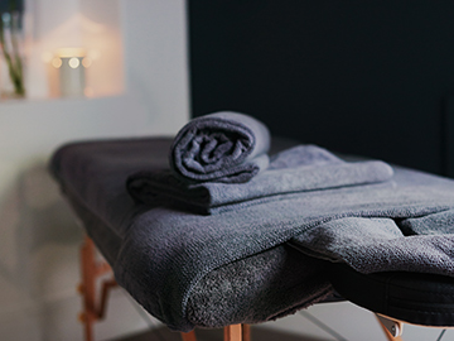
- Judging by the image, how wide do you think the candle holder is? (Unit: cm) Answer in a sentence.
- In reality, the candle holder is 10 centimeters wide.
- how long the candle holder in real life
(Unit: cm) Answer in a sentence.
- Measured along its longest side, the candle holder is about 15 centimeters.
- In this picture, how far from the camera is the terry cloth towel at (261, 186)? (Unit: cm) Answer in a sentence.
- The image puts the terry cloth towel at (261, 186) at a depth of 162 centimeters.
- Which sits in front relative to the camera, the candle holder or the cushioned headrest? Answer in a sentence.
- Of the candle holder and the cushioned headrest, the camera is closer to the cushioned headrest.
